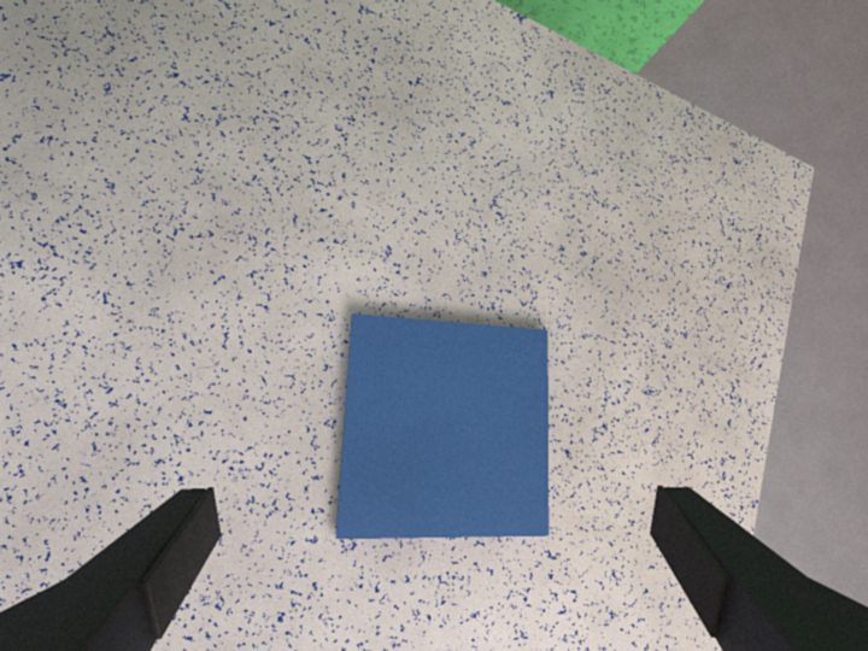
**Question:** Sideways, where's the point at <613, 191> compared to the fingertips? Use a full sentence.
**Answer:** Seen from the wrist camera, the point at <613, 191> is offset from the fingertips by 3.3in to the right.

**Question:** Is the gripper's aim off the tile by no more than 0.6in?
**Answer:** No.

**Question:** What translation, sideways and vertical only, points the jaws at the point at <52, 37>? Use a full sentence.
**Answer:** In the plane perpendicular to the gripper's axis, the tool must move to align with the point at <52, 37> by 5.7in to the left and 4.5in up.

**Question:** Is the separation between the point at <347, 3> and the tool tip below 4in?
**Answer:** No.

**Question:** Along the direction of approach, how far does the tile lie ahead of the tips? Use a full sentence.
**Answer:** Depth-wise, along the approach, the tile lies in front of the fingers by 3.3in.

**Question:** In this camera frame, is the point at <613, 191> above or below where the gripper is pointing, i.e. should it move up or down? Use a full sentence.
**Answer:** In image space, the end effector points at the point at <613, 191> after moving up.

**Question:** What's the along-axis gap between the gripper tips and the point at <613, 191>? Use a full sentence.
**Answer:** For the fingertips to be even with the point at <613, 191>, the arm must advance 6.1in.

